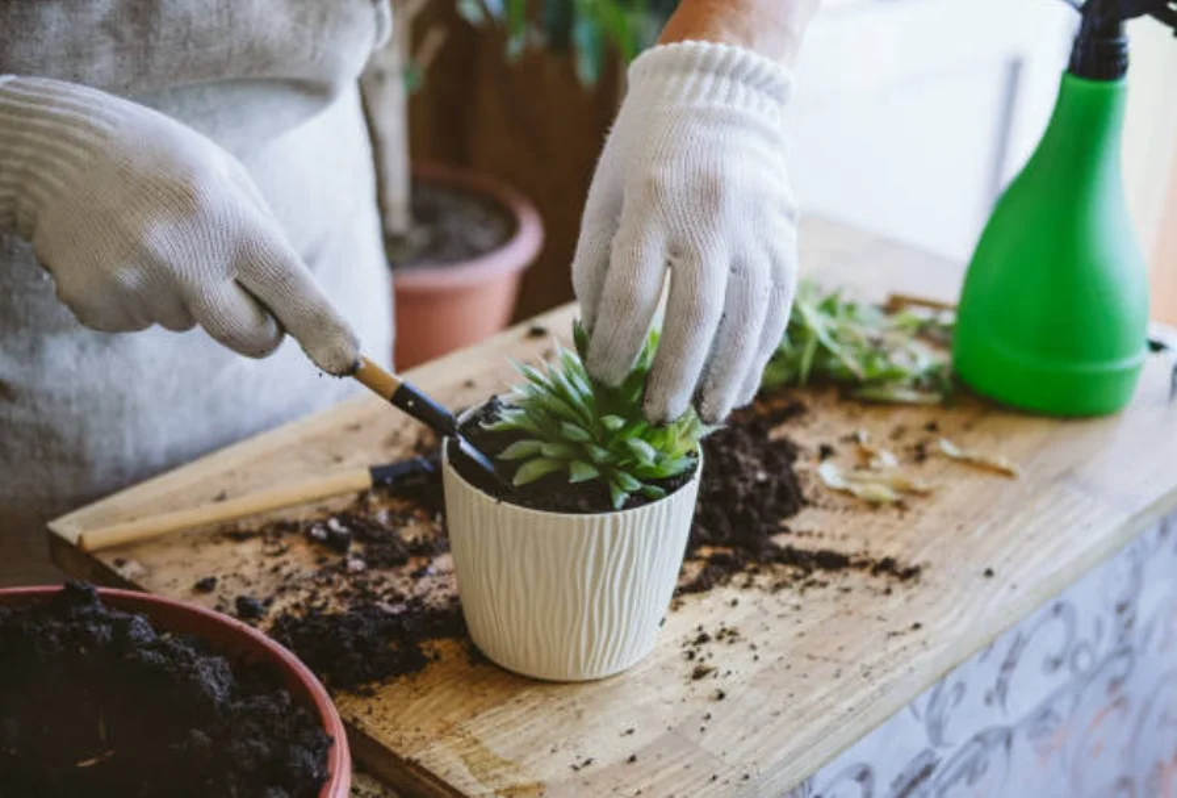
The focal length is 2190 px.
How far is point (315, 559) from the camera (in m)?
1.17
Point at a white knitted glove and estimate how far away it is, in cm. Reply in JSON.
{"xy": [691, 229], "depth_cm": 106.3}
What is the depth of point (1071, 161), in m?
1.30
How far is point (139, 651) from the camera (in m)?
0.96
